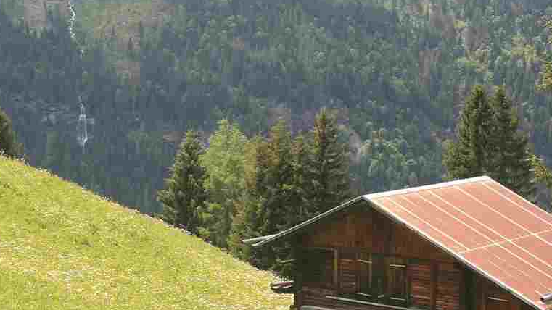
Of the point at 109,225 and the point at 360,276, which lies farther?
the point at 109,225

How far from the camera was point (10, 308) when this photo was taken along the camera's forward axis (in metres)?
30.1

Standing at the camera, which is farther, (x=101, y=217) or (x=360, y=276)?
(x=101, y=217)

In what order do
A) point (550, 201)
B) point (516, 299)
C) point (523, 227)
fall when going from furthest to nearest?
point (523, 227) → point (516, 299) → point (550, 201)

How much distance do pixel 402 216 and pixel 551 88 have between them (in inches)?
545

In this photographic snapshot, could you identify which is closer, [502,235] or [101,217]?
[502,235]

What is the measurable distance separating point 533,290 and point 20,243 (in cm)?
2354

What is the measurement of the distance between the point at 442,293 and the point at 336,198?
1571 inches

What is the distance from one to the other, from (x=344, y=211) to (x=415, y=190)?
4.70 metres

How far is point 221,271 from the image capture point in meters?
49.7

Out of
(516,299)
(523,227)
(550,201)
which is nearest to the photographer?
(550,201)

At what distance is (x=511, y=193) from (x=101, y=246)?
23.0 meters

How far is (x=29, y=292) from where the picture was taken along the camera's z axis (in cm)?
3298

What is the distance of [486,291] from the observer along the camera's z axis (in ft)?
127

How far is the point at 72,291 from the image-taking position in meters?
36.4

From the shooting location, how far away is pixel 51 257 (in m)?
40.9

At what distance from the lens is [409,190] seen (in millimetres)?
42620

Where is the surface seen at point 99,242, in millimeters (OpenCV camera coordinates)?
(-9376, 4647, 45934)

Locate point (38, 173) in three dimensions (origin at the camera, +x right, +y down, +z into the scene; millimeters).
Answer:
(-14631, 1131, 53051)

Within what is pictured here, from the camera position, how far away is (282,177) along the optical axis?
79.6 m

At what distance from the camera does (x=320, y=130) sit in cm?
7954

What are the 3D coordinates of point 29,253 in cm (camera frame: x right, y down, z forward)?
(-1157, 464, 4035)

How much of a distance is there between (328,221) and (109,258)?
11390 millimetres
